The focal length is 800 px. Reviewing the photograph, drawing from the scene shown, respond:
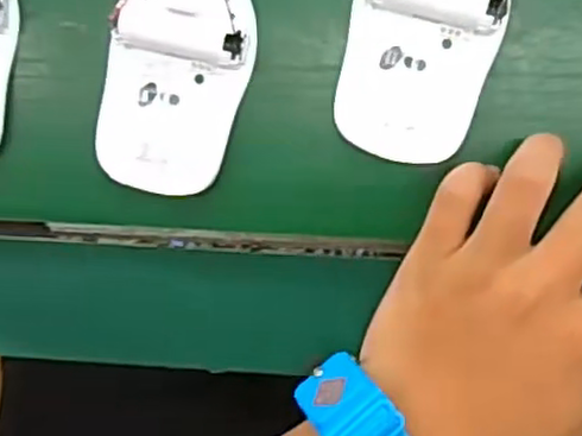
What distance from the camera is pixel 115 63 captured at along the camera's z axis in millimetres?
325

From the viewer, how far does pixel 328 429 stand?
284 millimetres

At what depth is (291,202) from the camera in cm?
34.9

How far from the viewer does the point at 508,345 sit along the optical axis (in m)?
0.277

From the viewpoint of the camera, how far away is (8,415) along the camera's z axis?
1.909 ft

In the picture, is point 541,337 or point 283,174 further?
point 283,174

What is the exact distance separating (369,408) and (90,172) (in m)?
0.146

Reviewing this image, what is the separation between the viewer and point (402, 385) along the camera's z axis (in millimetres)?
291

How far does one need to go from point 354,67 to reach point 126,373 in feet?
1.295

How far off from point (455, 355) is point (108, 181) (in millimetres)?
153

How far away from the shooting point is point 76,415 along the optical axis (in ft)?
1.999

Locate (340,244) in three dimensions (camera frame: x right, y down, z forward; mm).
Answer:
(20, 11, 335)

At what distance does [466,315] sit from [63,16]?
0.204 metres

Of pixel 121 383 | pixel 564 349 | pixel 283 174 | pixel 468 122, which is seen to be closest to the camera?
pixel 564 349

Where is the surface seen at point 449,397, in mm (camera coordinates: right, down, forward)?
(54, 61, 281)

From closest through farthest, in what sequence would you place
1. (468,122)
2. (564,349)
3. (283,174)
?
(564,349) < (468,122) < (283,174)

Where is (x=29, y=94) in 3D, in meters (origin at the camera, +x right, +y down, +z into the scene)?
(-0.111, -0.052, 0.332)

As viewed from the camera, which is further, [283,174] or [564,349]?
[283,174]

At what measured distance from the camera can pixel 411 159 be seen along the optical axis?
1.024ft

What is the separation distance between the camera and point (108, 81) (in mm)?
326

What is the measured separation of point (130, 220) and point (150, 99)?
5.1 centimetres

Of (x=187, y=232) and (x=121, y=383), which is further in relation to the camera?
(x=121, y=383)

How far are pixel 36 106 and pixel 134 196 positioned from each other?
0.057 meters
